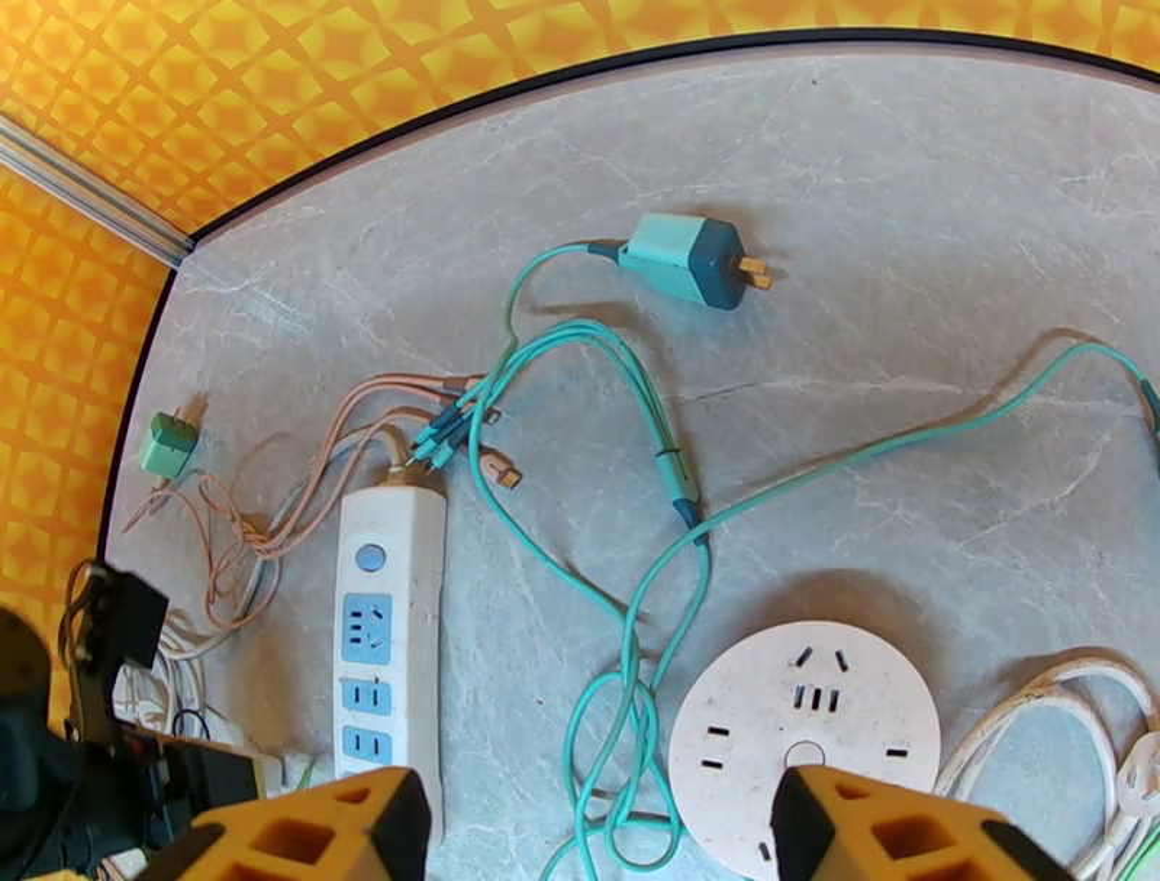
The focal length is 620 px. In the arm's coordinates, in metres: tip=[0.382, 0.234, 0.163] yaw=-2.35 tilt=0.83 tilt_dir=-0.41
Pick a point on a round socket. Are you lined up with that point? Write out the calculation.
Round socket: at (805, 717)
Spot straight below the gripper: (735, 704)
Offset right in the image ≈ 0.025 m
Offset up in the image ≈ -0.006 m
Image right, in the arm's axes = (cos(yaw), sin(yaw)) = (cos(-2.35), sin(-2.35)) = (-0.703, -0.711)
Image up, in the arm's axes = (-sin(yaw), cos(yaw)) = (0.711, -0.703)
Move = offset right × image right + offset up × image up = 0.025 × (-0.703, -0.711) + (-0.006) × (0.711, -0.703) = (-0.022, -0.014) m
Goal = tip + move = (0.382, 0.234) + (-0.022, -0.014) = (0.360, 0.220) m
Distance to move = √((-0.022)² + (-0.014)²) = 0.026 m
Lined up (within 0.02 m)? 0.026 ≥ 0.02, so no
